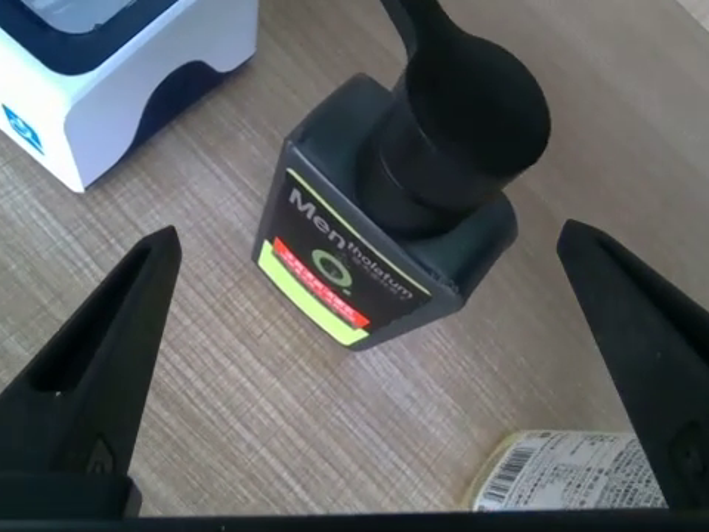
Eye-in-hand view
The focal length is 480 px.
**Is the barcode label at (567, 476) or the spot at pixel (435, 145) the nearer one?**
The spot at pixel (435, 145) is nearer.

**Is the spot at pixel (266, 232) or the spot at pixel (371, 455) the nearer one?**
The spot at pixel (266, 232) is nearer.

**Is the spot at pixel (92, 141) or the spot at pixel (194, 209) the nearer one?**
The spot at pixel (92, 141) is nearer.

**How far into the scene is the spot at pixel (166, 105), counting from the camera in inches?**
Roughly 7.7 inches from the viewpoint.

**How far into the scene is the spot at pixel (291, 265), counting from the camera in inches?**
Roughly 6.7 inches.

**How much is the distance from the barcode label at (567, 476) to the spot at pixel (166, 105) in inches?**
I'd say 8.1 inches.

